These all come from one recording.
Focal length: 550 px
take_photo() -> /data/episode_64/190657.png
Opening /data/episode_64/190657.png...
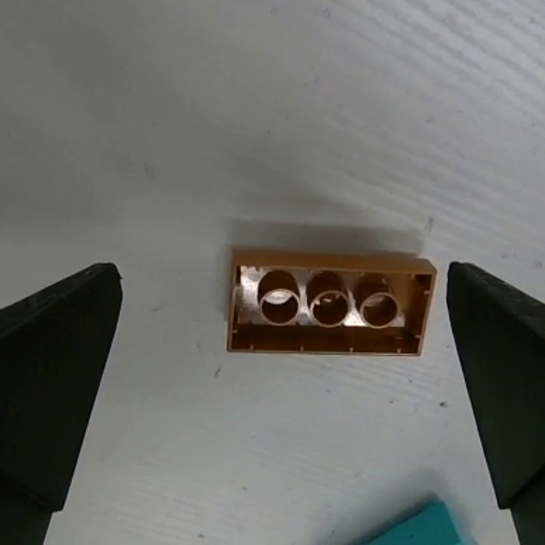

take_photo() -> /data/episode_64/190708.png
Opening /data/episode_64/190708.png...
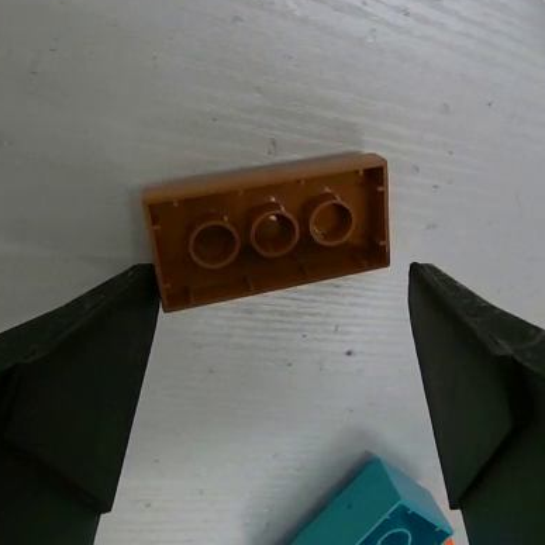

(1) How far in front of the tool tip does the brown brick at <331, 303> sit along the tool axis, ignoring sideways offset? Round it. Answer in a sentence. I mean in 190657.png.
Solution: Along the tool axis, the brown brick at <331, 303> sits beyond the tool tip by 1 centimetre.
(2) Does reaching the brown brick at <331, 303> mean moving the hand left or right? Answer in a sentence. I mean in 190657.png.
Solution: To bring the tool in line with the brown brick at <331, 303>, nudge it right.
